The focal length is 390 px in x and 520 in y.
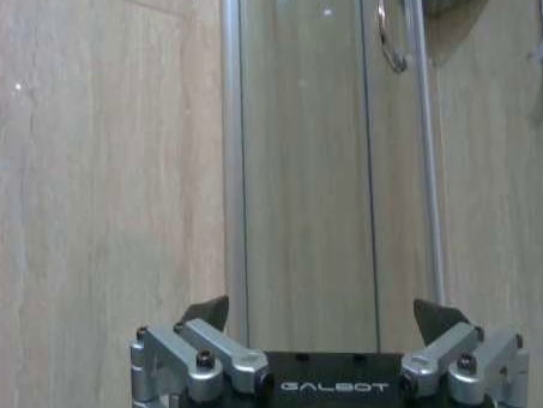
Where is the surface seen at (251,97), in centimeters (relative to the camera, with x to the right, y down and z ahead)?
(-4.0, -16.3, 80.1)

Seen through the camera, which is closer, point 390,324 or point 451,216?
point 390,324

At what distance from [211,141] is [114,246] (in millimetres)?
231

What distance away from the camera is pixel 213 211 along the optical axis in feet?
2.57

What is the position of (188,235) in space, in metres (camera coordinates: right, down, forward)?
(-0.154, 0.044, 0.756)

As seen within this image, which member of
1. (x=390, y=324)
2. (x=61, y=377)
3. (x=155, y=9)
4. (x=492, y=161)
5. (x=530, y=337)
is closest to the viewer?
(x=390, y=324)

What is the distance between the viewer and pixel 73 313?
0.65m

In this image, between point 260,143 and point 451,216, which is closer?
point 260,143

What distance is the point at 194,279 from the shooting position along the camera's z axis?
0.76 meters

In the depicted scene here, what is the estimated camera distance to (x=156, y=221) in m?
0.73

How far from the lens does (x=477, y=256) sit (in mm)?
1161

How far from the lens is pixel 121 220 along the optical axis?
2.283 ft

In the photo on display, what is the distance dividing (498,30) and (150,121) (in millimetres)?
1020

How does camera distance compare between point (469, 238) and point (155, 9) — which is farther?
point (469, 238)

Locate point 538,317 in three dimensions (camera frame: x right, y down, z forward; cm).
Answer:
(73.5, 23.4, 103.0)

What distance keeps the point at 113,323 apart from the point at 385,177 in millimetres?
480

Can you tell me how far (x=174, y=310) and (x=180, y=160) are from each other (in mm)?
207

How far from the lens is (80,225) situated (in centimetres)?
66.3

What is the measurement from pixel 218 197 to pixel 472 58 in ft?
2.94

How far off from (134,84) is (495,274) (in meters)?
1.04

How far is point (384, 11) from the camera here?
513 mm

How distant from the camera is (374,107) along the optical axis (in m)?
0.52

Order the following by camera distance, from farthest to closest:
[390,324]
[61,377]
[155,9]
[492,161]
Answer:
[492,161], [155,9], [61,377], [390,324]
